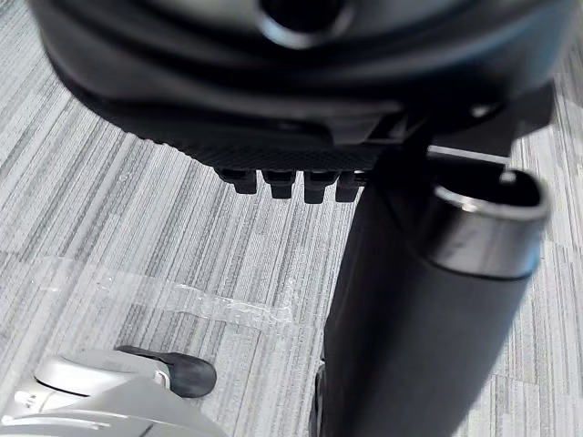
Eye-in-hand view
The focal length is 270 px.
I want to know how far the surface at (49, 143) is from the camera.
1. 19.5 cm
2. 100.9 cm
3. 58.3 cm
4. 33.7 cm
3. 58.3 cm
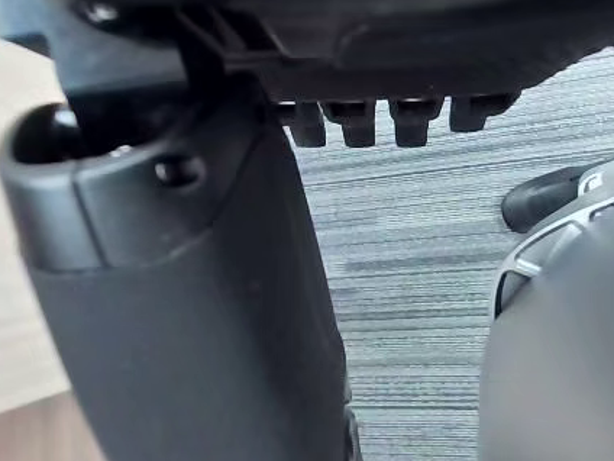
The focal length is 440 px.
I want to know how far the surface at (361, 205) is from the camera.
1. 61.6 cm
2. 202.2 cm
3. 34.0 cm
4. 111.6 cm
1. 61.6 cm
